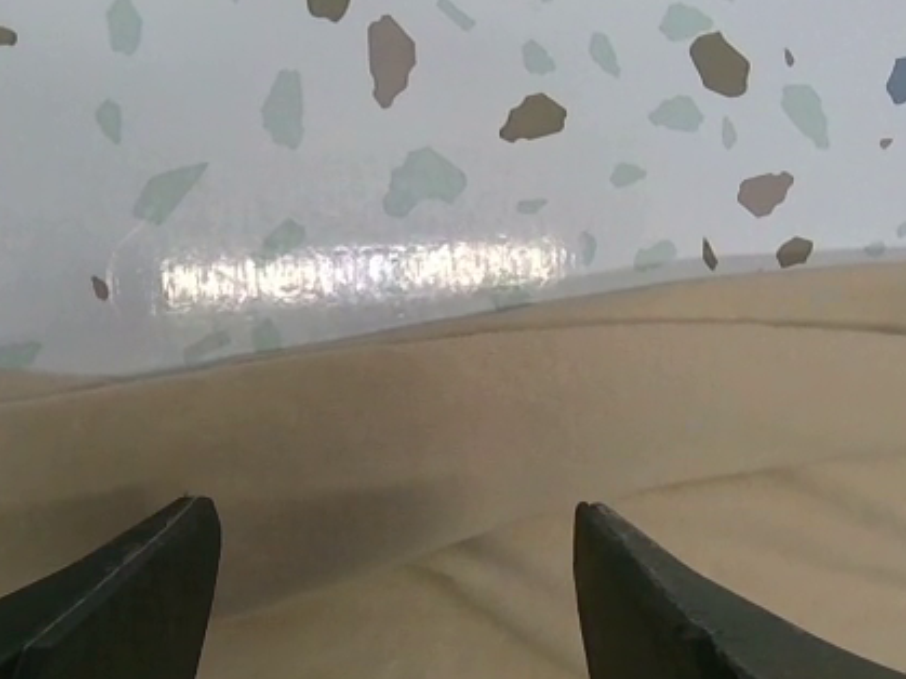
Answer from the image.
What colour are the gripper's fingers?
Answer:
The gripper's fingers are black.
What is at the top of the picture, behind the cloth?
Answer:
It is a shiny, pale surface with a speckled, terrazzo-like pattern.
Tell me the sideways offset of the spot located at (383, 461) relative to the end effector.
Answer:
The TCP must translate sideways to align with the spot located at (383, 461), by 5mm left.
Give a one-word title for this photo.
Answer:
Fabric
In the approach direction, what's the distance between the fingertips and the spot located at (383, 461)?
Answer:
Along the tool axis, the spot located at (383, 461) sits beyond the tool tip by 35mm.
